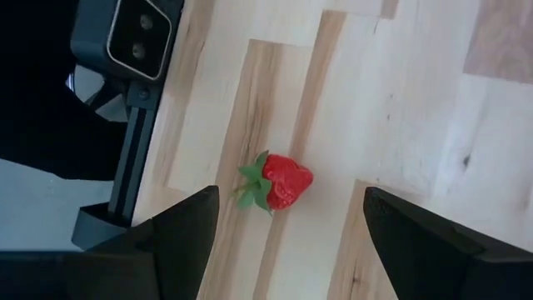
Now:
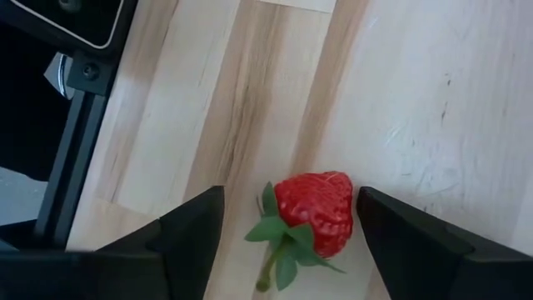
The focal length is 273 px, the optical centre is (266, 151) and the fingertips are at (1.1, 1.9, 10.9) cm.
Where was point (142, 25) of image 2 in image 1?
[179, 59]
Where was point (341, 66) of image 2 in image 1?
[320, 84]
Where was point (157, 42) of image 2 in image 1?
[191, 71]
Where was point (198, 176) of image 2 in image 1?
[225, 163]
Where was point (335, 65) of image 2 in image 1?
[316, 83]
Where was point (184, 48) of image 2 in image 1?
[210, 75]
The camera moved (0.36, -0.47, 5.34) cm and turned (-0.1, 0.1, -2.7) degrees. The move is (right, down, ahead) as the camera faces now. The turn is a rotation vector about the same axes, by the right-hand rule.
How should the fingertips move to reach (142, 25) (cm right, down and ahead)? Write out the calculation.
Same point in image 1: (179, 59)
Lens distortion: small
Corrected for the turn = (179, 59) rotated by (0.1, -0.1, 2.7) degrees = (183, 54)
Shift in x = 183 - 142 = 41 px
Pixels from centre = 183 - 266 = -83 px
Depth = (focal length · move right - pixels from centre · move ahead) / shift = (273 · 0.36 - (-83) · 5.34) / 41 = (98.28 - (-443.22)) / 41 = 541.5 / 41 = 13.2 cm
Right of the camera = (x - centre x) · depth / focal length = (142 - 266) · 13.2 / 273 = -6.0 cm
Down from the camera = (y - centre y) · depth / focal length = (25 - 151) · 13.2 / 273 = -6.1 cm
Offset = (right, down, depth) - fingertips = (-6.0, -6.1, 13.2) - (1.1, 1.9, 10.9) = (-7.1, -8.0, 2.3) cm
If I closed now, would that point be between the fingertips? no
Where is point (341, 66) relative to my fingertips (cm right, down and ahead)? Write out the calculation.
Same point in image 1: (320, 84)
Lens distortion: small
Corrected for the turn = (320, 84) rotated by (0.1, -0.1, 2.7) degrees = (323, 86)
Shift in y = 86 - 66 = 20 px
Pixels from centre = 86 - 151 = -65 px
Depth = (focal length · move down - pixels from centre · move ahead) / shift = (273 · (-0.47) - (-65) · 5.34) / 20 = (-128.31 - (-347.1)) / 20 = 218.79 / 20 = 10.9 cm
Right of the camera = (x - centre x) · depth / focal length = (341 - 266) · 10.9 / 273 = 3.0 cm
Down from the camera = (y - centre y) · depth / focal length = (66 - 151) · 10.9 / 273 = -3.4 cm
Offset = (right, down, depth) - fingertips = (3.0, -3.4, 10.9) - (1.1, 1.9, 10.9) = (1.9, -5.3, 0.0) cm
If I closed now, would that point be between the fingertips? no
